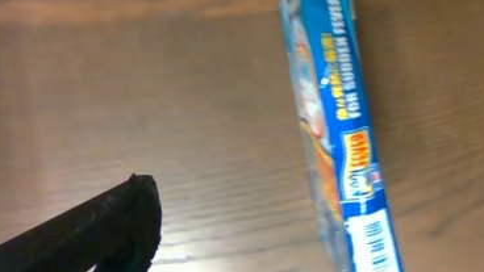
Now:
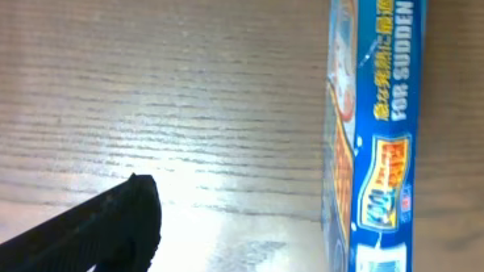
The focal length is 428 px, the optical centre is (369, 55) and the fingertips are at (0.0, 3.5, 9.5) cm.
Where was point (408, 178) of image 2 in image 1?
[373, 158]
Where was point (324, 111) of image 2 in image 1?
[302, 146]
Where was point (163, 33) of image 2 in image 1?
[159, 115]
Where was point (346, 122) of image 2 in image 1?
[321, 138]
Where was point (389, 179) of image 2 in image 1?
[360, 160]
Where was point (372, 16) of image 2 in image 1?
[321, 52]
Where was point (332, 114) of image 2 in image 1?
[309, 143]
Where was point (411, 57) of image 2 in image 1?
[354, 73]
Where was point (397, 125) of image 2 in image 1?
[356, 121]
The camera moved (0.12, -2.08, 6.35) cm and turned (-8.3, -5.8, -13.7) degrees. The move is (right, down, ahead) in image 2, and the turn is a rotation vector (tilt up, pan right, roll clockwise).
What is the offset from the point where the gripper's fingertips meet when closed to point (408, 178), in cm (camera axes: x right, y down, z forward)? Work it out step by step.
Match in image 1: (373, 158)
Lens distortion: small
With the camera's turn undone = (373, 158) rotated by (8.3, 5.8, 13.7) degrees = (399, 98)
Disparity in y = 98 - 178 = -80 px
Pixels from centre = 98 - 55 = 43 px
Depth = (focal length * move down - pixels from centre * move ahead) / disparity = (428 * (-2.08) - 43 * 6.35) / (-80) = (-890.24 - 273.05) / (-80) = -1163.29 / (-80) = 14.5 cm
Right of the camera = (x - centre x) * depth / focal length = (408 - 369) * 14.5 / 428 = 1.3 cm
Down from the camera = (y - centre y) * depth / focal length = (178 - 55) * 14.5 / 428 = 4.2 cm
Offset = (right, down, depth) - fingertips = (1.3, 4.2, 14.5) - (0.0, 3.5, 9.5) = (1.3, 0.7, 5.0) cm
Between the fingers? no
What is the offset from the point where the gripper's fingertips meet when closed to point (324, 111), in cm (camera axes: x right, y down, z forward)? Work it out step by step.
Match in image 1: (302, 146)
Lens distortion: small
With the camera's turn undone = (302, 146) rotated by (8.3, 5.8, 13.7) degrees = (335, 70)
Disparity in y = 70 - 111 = -41 px
Pixels from centre = 70 - 55 = 15 px
Depth = (focal length * move down - pixels from centre * move ahead) / disparity = (428 * (-2.08) - 15 * 6.35) / (-41) = (-890.24 - 95.25) / (-41) = -985.49 / (-41) = 24.0 cm
Right of the camera = (x - centre x) * depth / focal length = (324 - 369) * 24.0 / 428 = -2.5 cm
Down from the camera = (y - centre y) * depth / focal length = (111 - 55) * 24.0 / 428 = 3.1 cm
Offset = (right, down, depth) - fingertips = (-2.5, 3.1, 24.0) - (0.0, 3.5, 9.5) = (-2.5, -0.4, 14.5) cm
Between the fingers? no
